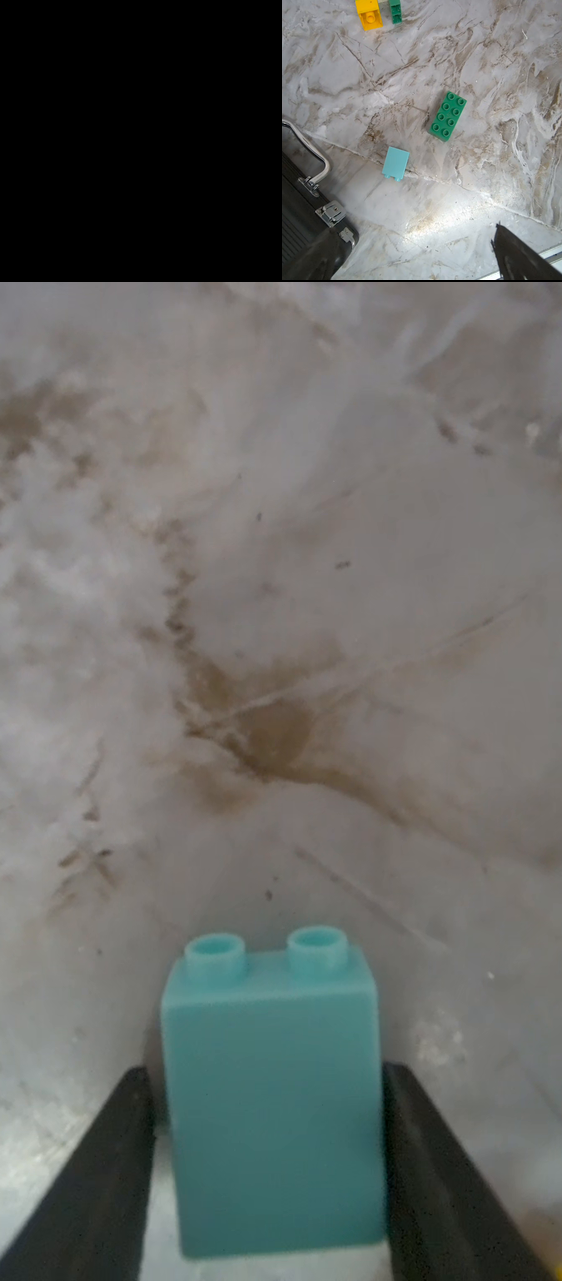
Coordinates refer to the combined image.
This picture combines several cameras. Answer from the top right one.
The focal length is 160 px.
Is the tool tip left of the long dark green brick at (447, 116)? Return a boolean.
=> true
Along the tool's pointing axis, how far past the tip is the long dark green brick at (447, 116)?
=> about 6.4 inches
